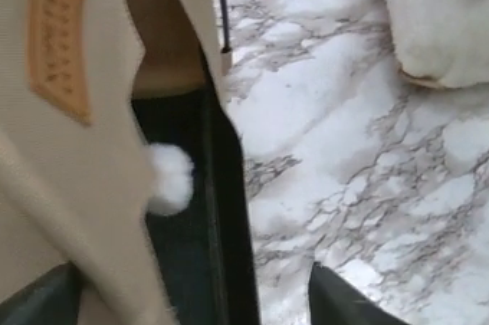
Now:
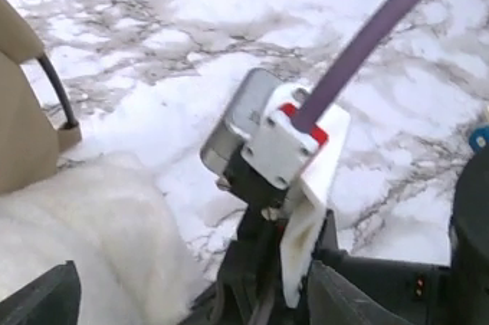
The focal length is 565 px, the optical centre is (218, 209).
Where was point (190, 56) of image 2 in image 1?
[304, 43]
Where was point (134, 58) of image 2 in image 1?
[257, 51]
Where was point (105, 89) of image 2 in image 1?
[237, 80]
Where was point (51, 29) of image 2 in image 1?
hidden
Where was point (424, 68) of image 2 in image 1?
out of view
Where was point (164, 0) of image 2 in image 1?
out of view
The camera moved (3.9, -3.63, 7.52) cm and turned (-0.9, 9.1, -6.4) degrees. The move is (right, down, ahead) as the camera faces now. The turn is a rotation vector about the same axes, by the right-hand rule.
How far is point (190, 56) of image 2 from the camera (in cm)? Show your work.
In image 1: (304, 43)
Lens distortion: small
Corrected for the turn = (304, 43) rotated by (0.9, -9.1, 6.4) degrees = (232, 41)
Disparity in x = 232 - 190 = 42 px
Pixels from centre = 232 - 218 = 14 px
Depth = (focal length · move right - pixels from centre · move ahead) / disparity = (565 · 3.9 - 14 · 7.52) / 42 = (2203.5 - 105.28) / 42 = 2098.22 / 42 = 50.0 cm
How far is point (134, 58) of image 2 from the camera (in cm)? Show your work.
In image 1: (257, 51)
Lens distortion: small
Corrected for the turn = (257, 51) rotated by (0.9, -9.1, 6.4) degrees = (185, 42)
Disparity in x = 185 - 134 = 51 px
Pixels from centre = 185 - 218 = -33 px
Depth = (focal length · move right - pixels from centre · move ahead) / disparity = (565 · 3.9 - (-33) · 7.52) / 51 = (2203.5 - (-248.16)) / 51 = 2451.66 / 51 = 48.1 cm
